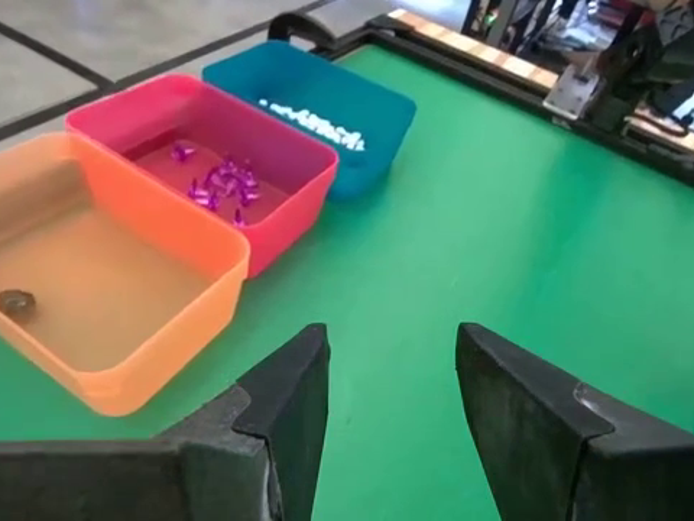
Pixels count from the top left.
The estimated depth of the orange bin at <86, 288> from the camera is 0.346 m.
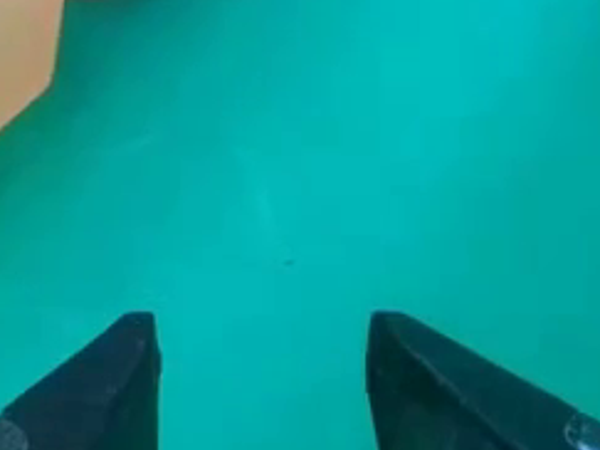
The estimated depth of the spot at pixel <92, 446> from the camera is 0.067 m.
